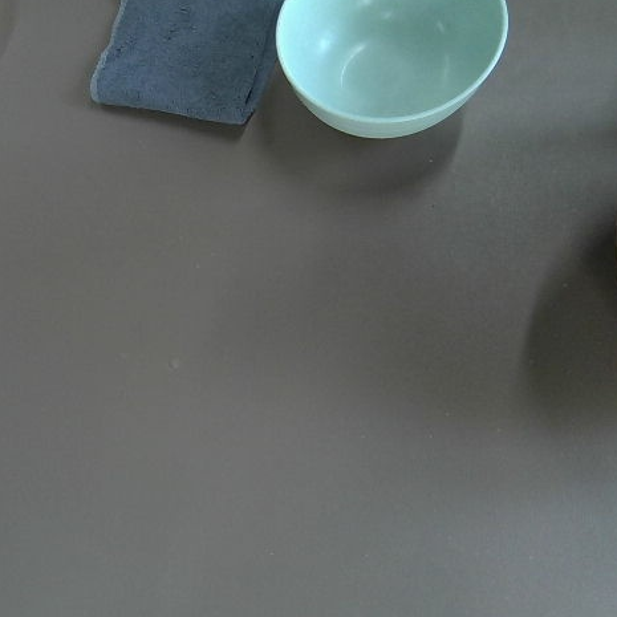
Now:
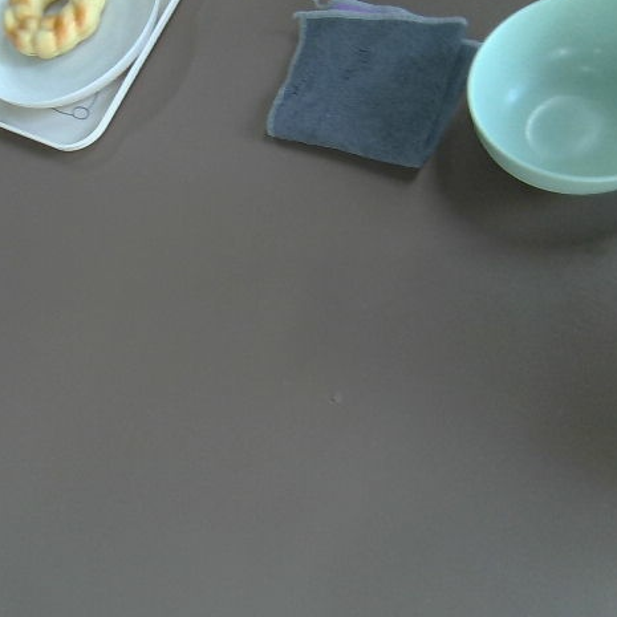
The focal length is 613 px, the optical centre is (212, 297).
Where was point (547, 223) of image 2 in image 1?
[366, 170]
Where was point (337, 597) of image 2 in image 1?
[186, 566]
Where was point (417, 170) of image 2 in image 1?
[241, 127]
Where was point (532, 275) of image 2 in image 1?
[355, 222]
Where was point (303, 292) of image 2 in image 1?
[137, 259]
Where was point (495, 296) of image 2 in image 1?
[322, 246]
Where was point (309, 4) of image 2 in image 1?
out of view
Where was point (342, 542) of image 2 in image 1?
[189, 509]
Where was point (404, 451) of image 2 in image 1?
[243, 409]
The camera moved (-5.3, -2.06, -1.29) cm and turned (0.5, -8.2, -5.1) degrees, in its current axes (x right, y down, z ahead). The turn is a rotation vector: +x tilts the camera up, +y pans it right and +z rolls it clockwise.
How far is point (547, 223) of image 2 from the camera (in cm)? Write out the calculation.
Match in image 1: (366, 170)
Lens distortion: small
With the camera's turn undone = (366, 170) rotated by (-0.5, 8.2, 5.1) degrees = (474, 188)
Parallax in x = 474 - 547 = -73 px
Pixels from centre = 474 - 212 = 262 px
Depth = (focal length * move right - pixels from centre * move ahead) / parallax = (613 * (-5.3) - 262 * (-1.29)) / (-73) = (-3248.9 - (-337.98)) / (-73) = -2910.92 / (-73) = 39.9 cm
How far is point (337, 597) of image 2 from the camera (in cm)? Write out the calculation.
Match in image 1: (186, 566)
Lens distortion: small
With the camera's turn undone = (186, 566) rotated by (-0.5, 8.2, 5.1) degrees = (250, 573)
Parallax in x = 250 - 337 = -87 px
Pixels from centre = 250 - 212 = 38 px
Depth = (focal length * move right - pixels from centre * move ahead) / parallax = (613 * (-5.3) - 38 * (-1.29)) / (-87) = (-3248.9 - (-49.02)) / (-87) = -3199.88 / (-87) = 36.8 cm
